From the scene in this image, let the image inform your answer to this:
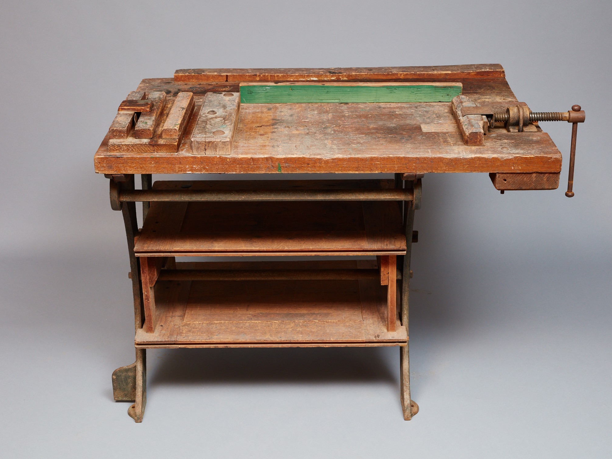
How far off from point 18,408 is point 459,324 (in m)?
2.23

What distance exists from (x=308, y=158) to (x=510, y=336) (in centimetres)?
178

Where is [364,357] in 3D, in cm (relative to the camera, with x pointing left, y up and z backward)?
(-29, -64, -424)

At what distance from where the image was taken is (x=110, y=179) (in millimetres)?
3307

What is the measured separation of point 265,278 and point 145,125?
0.90m

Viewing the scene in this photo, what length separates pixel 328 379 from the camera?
13.3ft

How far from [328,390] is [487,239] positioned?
168 centimetres

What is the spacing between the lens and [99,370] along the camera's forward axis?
163 inches

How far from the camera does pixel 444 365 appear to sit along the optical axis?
163 inches

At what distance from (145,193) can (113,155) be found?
28cm

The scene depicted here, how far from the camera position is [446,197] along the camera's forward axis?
5.19 metres

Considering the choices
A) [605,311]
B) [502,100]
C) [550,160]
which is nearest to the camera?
[550,160]

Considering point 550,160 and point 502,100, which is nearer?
point 550,160

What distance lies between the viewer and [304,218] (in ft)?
12.4

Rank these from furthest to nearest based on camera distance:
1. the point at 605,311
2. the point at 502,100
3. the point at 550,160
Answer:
the point at 605,311 > the point at 502,100 > the point at 550,160

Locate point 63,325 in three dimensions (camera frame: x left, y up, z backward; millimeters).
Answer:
(1280, -506, -4491)

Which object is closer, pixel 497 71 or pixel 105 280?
pixel 497 71

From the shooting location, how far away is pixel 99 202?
5214mm

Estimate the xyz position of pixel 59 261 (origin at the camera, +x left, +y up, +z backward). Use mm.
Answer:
(1458, -190, -5039)

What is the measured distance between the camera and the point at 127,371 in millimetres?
3876

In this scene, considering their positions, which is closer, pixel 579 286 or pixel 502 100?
pixel 502 100

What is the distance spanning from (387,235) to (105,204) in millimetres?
2285

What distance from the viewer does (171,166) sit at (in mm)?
3184
